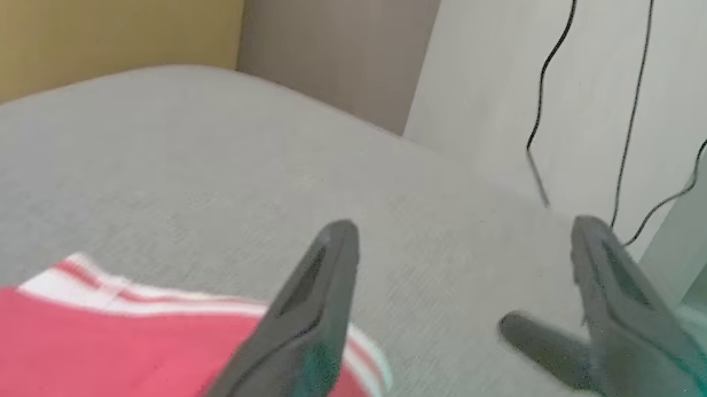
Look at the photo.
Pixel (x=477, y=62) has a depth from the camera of 96 centimetres.
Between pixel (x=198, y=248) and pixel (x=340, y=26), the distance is 53 centimetres.
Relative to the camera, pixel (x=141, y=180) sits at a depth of 41 centimetres.
